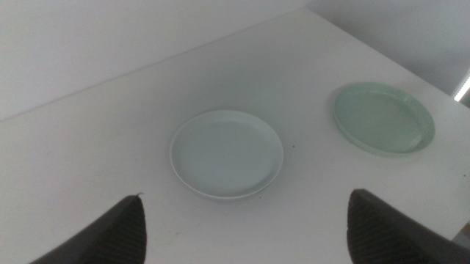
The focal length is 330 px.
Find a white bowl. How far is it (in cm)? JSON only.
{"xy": [227, 153], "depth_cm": 56.7}
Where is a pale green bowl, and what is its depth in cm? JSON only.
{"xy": [382, 118], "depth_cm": 63.7}
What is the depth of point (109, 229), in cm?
9.1
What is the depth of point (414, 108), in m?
0.66
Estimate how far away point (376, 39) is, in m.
0.95
